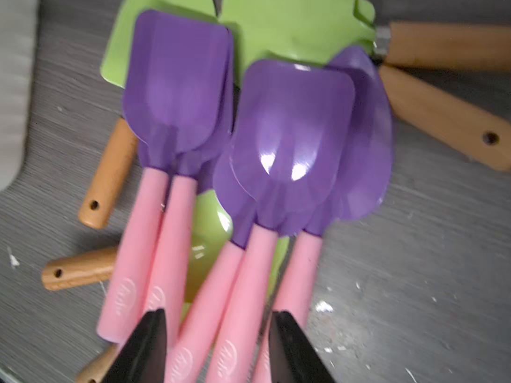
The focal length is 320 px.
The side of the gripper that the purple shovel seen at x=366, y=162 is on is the right.
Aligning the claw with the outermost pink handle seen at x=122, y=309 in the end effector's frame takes 6.3 cm to the left and 8.1 cm down.
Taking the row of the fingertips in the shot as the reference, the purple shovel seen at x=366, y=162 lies above it.
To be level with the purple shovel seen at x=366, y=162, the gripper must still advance 10.1 cm.
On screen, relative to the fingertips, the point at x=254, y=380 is lower.
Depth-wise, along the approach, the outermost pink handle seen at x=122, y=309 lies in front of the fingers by 6.8 cm.
